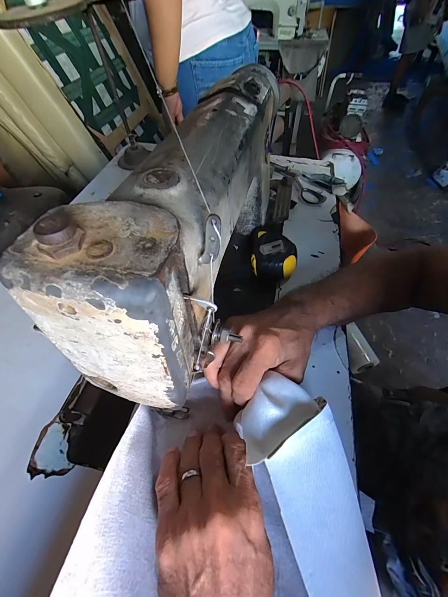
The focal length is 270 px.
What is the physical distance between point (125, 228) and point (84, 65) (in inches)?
56.18

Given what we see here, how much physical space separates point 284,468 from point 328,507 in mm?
42

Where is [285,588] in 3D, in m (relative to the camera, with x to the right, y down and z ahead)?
(0.047, 0.220, 0.219)

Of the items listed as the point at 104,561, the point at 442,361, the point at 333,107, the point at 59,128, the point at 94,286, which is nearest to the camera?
the point at 94,286

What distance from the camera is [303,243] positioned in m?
0.457

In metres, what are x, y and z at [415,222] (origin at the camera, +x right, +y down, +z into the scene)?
(1.238, -0.498, 1.723)

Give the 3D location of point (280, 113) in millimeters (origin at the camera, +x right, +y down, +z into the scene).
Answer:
(325, -1078, 1517)

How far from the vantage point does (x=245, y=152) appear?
23.7 cm

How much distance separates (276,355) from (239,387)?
0.145ft

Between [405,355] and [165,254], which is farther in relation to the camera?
[405,355]

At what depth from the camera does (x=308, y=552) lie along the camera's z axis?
209 mm

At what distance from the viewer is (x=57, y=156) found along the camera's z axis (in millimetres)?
1098

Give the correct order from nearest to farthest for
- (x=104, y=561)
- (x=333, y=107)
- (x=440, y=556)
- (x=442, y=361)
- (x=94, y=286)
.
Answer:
1. (x=94, y=286)
2. (x=104, y=561)
3. (x=440, y=556)
4. (x=442, y=361)
5. (x=333, y=107)

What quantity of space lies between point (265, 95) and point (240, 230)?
0.186 m

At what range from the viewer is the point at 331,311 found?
0.321 m

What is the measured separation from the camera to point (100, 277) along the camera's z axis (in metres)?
0.107

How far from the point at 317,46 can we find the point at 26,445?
7.346 ft

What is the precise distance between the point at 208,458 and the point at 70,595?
4.94 inches

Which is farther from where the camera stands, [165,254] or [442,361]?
[442,361]

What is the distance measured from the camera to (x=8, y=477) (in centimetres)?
27.4

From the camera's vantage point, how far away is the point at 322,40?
1.548 metres

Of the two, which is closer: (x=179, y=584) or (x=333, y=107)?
(x=179, y=584)

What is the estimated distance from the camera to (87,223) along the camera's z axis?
127 mm
